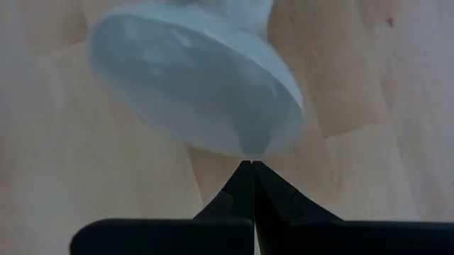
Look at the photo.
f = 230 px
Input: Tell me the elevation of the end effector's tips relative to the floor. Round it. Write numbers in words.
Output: four centimetres
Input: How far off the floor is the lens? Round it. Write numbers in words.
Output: fifteen centimetres
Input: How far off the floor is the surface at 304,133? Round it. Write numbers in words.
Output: zero centimetres
